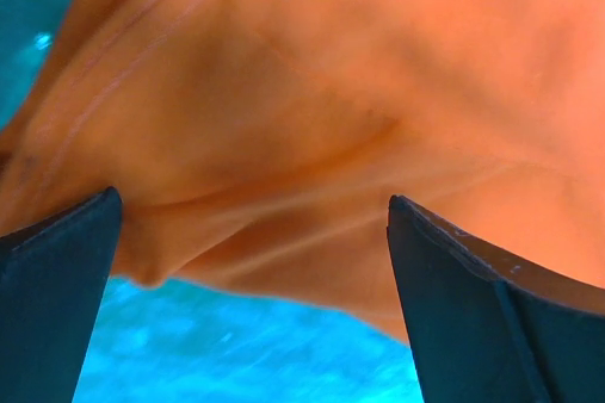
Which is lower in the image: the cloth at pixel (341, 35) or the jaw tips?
The jaw tips.
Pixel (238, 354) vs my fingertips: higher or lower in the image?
Lower.
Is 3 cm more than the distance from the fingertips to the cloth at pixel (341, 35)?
No.
